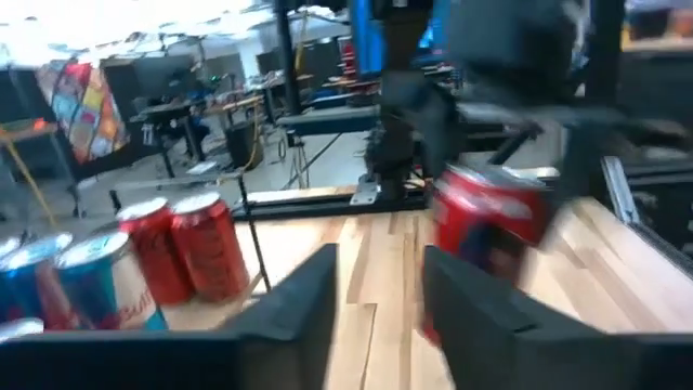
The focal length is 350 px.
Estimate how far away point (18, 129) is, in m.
3.44
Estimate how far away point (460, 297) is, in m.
0.08
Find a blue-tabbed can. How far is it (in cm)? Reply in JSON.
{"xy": [27, 272], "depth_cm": 28.2}
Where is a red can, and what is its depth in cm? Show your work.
Position in the image: (206, 237)
Edge pixels: (192, 196), (226, 298)
Size in pixels = sqrt((226 - 192)^2 + (298 - 196)^2) = 108 px
Actual size: about 12.5 cm
Distance from the camera = focal length * actual size / size in pixels = 350 * 12.5 / 108 = 40.5 cm
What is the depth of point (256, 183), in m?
3.88
